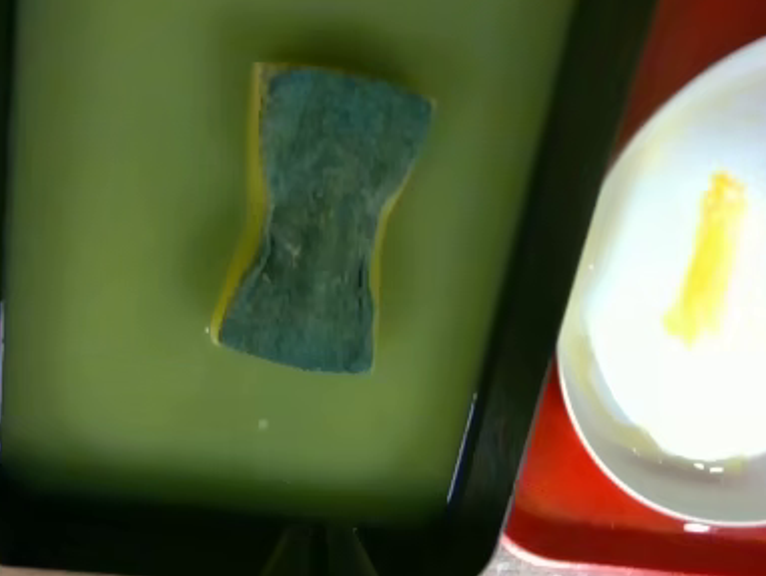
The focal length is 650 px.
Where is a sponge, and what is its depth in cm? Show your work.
Position in the image: (337, 129)
Edges: (288, 364), (346, 75)
Size in pixels = √((346 - 288)² + (364 - 75)²) = 295 px
Physical size ≈ 9.0 cm
Depth = focal length × physical size / size in pixels = 650 × 9.0 / 295 = 19.8 cm
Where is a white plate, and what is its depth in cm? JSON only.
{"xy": [760, 338], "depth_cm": 25.6}
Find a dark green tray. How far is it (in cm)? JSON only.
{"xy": [133, 538], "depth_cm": 23.5}
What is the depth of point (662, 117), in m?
0.222
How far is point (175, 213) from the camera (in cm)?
21.7
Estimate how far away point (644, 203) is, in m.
0.235
